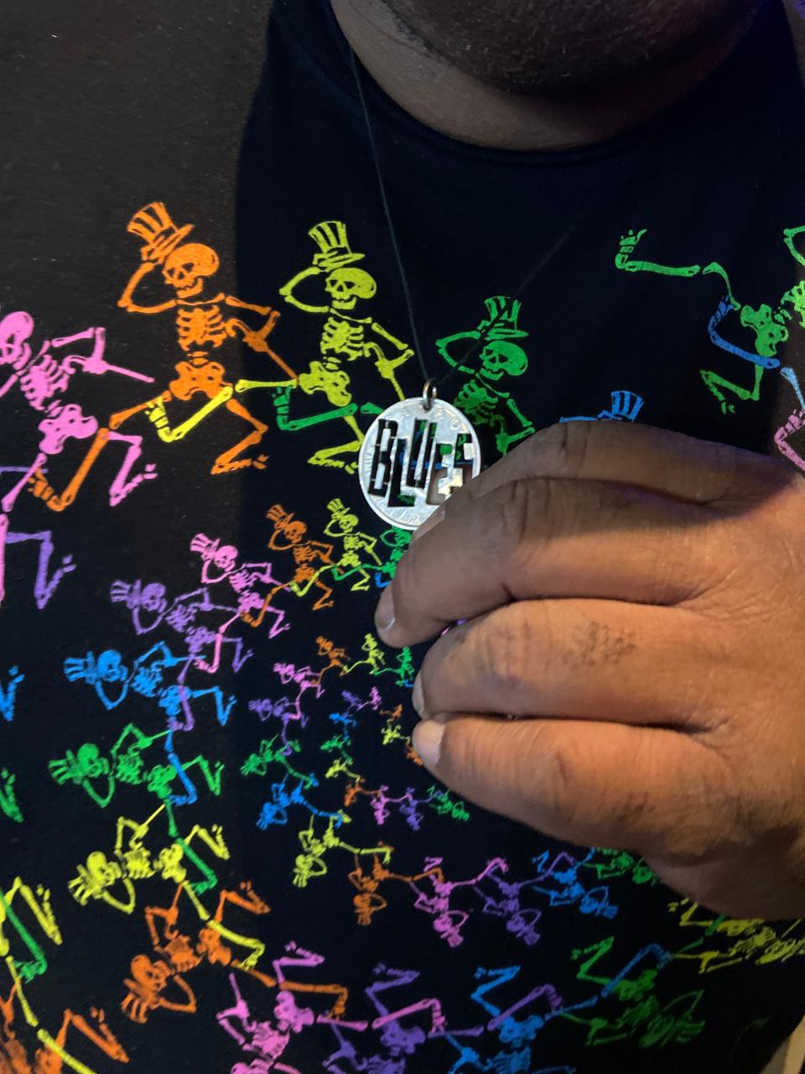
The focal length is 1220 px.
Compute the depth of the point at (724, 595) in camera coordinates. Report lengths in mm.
About 215 mm
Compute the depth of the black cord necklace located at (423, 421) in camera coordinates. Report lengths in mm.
About 268 mm
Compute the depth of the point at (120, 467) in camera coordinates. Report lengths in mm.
About 272 mm
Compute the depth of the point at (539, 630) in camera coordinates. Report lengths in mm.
About 209 mm
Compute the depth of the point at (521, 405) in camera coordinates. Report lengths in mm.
About 271 mm
